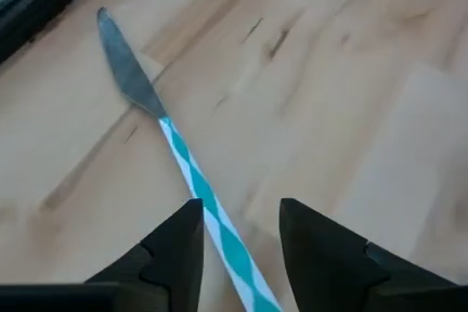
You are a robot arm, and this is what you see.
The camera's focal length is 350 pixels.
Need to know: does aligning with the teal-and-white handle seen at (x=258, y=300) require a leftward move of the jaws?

No.

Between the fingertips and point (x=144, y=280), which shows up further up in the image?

The fingertips.

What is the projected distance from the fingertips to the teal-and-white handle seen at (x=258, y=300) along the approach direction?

2.7 centimetres.

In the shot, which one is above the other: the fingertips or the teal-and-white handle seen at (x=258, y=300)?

The fingertips.

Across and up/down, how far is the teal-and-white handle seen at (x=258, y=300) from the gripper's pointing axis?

Right by 1.1 centimetres, then down by 5.8 centimetres.

